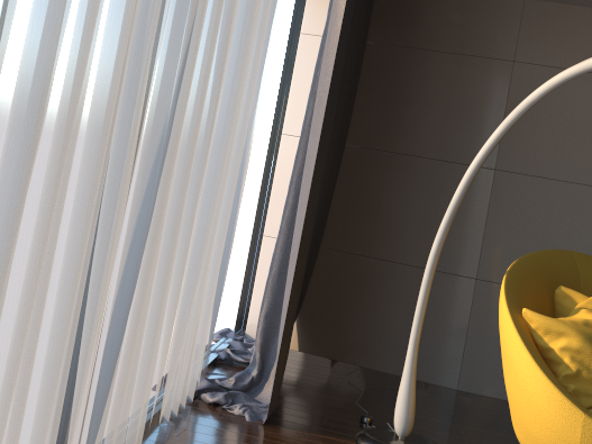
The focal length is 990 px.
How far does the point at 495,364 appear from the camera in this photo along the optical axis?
244 inches

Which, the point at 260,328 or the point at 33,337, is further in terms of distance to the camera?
the point at 260,328

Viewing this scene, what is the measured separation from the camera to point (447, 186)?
6277 millimetres

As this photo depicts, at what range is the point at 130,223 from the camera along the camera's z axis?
299 cm

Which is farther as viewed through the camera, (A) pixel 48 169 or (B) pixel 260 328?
(B) pixel 260 328

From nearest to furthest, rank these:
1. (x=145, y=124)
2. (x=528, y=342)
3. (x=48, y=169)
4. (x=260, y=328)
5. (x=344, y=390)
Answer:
(x=48, y=169) < (x=145, y=124) < (x=528, y=342) < (x=260, y=328) < (x=344, y=390)

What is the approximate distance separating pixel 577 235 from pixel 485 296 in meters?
0.68

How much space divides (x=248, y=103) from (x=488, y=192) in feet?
7.16

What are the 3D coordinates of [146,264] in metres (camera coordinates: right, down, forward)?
(-0.48, 0.14, 3.23)

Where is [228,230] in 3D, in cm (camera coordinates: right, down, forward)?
(-33, 4, 485)

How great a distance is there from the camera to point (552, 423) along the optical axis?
388cm

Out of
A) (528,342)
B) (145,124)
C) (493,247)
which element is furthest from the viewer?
(493,247)

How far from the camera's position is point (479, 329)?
244 inches

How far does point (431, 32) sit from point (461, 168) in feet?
2.99

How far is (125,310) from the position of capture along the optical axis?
3.01 metres

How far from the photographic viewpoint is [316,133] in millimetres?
4520

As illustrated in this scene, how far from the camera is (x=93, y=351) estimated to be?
286 cm

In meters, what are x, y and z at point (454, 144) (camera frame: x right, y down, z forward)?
(1.01, -0.49, 6.27)

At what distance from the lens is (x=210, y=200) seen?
4.10 meters

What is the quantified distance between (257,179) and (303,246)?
4.92 ft

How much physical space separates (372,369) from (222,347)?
1.03 metres

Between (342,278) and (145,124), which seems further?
(342,278)

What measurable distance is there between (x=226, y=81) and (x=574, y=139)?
285 centimetres
